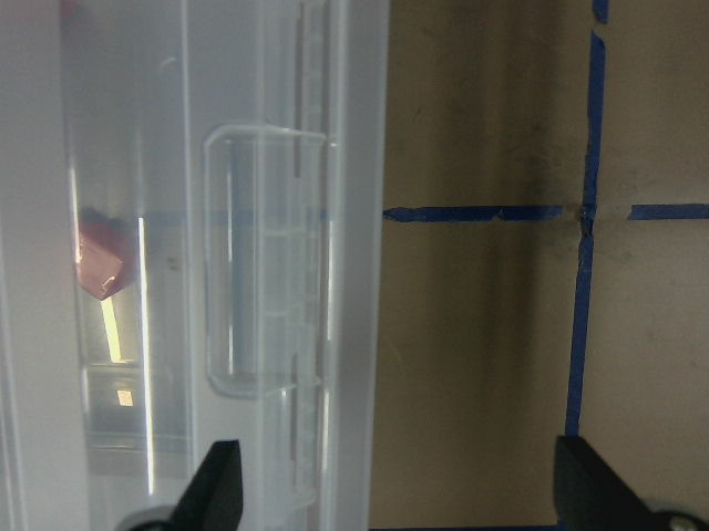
Operator: Is the spot at pixel (x=362, y=480) nearer the camera than the spot at pixel (x=569, y=181), or is it the reverse?
(a) the spot at pixel (x=362, y=480)
(b) the spot at pixel (x=569, y=181)
Robot: a
Operator: Let me know the depth of the spot at pixel (x=422, y=282).
(a) 75 cm
(b) 35 cm
Robot: b
Operator: Can you tell how far the spot at pixel (x=403, y=363) is from the camera?
(a) 9 cm
(b) 36 cm
(c) 14 cm
(d) 22 cm
Robot: b
